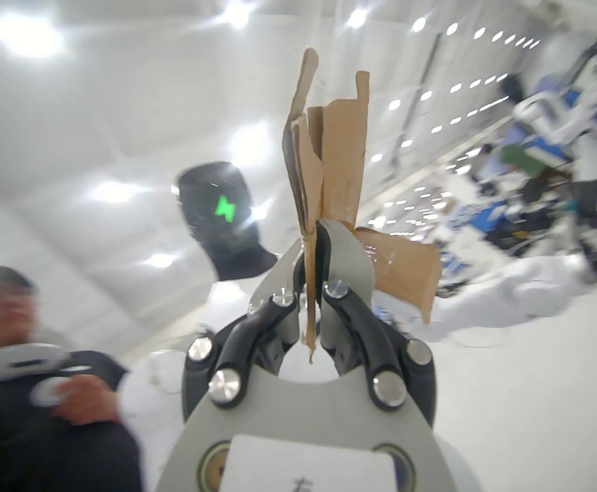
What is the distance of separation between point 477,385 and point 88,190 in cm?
425.3

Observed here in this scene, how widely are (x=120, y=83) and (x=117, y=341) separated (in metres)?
3.601

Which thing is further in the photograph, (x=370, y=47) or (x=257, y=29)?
(x=370, y=47)

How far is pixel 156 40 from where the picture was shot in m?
2.082

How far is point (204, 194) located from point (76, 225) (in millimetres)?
3076

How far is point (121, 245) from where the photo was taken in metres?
2.792

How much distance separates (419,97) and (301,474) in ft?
20.808

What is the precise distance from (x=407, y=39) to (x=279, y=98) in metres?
2.822

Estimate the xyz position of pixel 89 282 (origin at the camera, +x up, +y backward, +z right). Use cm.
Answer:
(-65.0, -272.0, -279.9)

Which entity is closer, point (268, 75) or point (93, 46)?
point (93, 46)

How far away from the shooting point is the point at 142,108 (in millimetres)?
2294

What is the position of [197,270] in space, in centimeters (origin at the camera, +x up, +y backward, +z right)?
(-62.3, -363.5, -174.9)

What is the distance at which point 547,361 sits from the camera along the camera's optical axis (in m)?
1.335

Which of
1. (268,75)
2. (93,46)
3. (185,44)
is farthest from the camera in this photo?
(268,75)

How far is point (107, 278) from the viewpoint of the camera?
286.2cm

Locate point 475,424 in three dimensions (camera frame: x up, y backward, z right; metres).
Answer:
(-1.321, -1.419, 1.174)

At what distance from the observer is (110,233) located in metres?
2.652

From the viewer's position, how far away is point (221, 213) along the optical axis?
0.466 meters

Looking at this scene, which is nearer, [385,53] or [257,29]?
[257,29]

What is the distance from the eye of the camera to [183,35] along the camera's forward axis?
2.217m

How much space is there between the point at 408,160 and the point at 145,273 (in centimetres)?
649.7

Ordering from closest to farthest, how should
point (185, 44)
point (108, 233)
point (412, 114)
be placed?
point (185, 44) < point (108, 233) < point (412, 114)

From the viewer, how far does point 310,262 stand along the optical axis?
104mm
